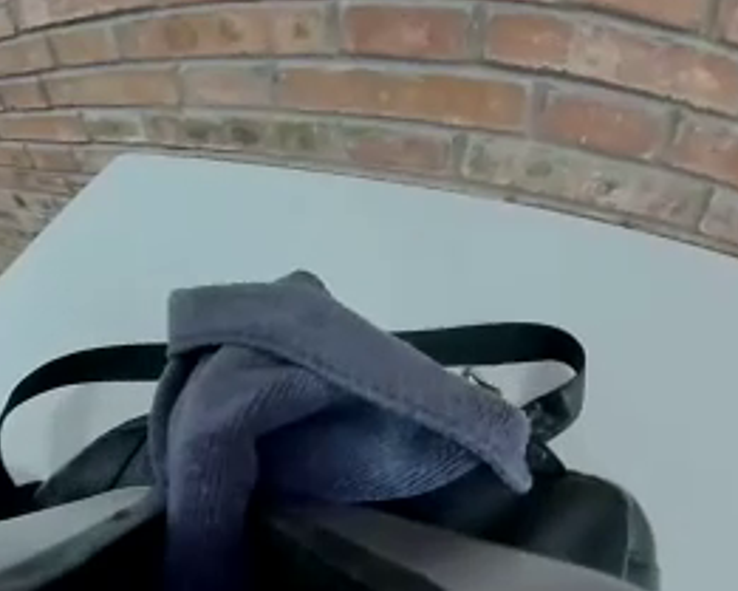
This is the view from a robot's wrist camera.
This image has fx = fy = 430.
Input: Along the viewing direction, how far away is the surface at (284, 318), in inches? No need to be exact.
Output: About 4 in.
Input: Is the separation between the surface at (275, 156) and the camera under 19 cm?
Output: No
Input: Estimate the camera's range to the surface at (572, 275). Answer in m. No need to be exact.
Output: Roughly 0.39 m.
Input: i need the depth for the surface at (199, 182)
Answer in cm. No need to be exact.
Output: About 45 cm.
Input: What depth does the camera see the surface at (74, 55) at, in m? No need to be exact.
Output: Close to 0.39 m.
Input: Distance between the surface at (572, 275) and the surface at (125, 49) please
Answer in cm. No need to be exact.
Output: 51 cm
